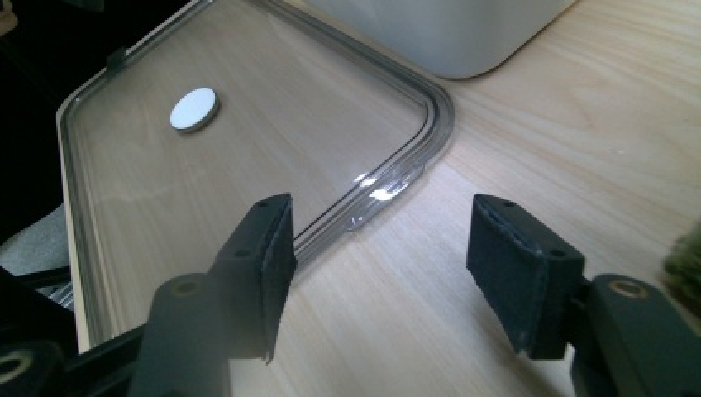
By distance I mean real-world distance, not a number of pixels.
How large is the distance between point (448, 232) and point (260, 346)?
8.8cm

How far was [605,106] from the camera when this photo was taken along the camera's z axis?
0.141m

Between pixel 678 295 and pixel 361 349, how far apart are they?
0.321ft

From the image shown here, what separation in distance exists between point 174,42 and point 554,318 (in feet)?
1.169

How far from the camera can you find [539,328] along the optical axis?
7.1 cm

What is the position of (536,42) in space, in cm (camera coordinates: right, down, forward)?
(8.9, -7.4, 17.0)

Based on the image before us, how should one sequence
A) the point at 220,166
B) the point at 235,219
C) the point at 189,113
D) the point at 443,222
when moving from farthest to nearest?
1. the point at 189,113
2. the point at 220,166
3. the point at 235,219
4. the point at 443,222

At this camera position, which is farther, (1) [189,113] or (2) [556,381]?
(1) [189,113]

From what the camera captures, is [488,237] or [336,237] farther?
[336,237]

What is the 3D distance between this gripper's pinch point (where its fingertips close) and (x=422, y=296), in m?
0.038

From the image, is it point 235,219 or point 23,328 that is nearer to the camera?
point 235,219

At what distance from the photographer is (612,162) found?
5.08 inches

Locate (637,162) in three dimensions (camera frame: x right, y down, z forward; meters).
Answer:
(0.102, -0.012, 0.126)

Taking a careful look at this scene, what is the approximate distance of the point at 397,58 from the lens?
19.8 cm

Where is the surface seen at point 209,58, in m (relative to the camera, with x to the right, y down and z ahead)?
(-0.109, -0.108, 0.277)

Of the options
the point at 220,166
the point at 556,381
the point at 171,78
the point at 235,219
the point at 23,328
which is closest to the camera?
the point at 556,381

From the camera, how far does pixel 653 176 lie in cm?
12.2

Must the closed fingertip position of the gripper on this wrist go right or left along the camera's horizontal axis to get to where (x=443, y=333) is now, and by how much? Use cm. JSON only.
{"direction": "right", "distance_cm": 2.3}

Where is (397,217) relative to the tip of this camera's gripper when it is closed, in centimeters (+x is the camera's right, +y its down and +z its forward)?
(1.1, 0.2, 3.7)

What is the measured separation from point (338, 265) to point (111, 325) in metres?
0.117

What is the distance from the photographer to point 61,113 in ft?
1.087

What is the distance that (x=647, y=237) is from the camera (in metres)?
0.113

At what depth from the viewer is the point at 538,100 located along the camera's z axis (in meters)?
0.153

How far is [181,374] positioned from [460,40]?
0.153 meters

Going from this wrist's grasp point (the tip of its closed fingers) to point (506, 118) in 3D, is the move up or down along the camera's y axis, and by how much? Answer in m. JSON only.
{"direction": "up", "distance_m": 0.041}

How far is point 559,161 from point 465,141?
3.7 centimetres

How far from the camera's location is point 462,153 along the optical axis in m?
0.154
